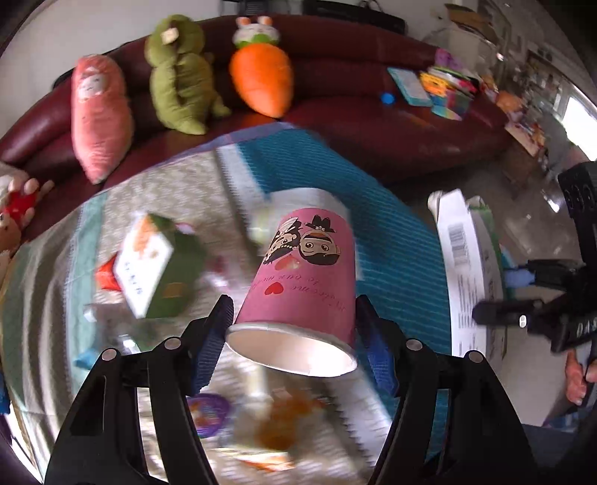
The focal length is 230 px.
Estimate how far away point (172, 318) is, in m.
0.253
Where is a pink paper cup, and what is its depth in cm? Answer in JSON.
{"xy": [295, 320], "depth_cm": 8.2}
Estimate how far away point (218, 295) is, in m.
0.277
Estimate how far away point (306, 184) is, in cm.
40.3
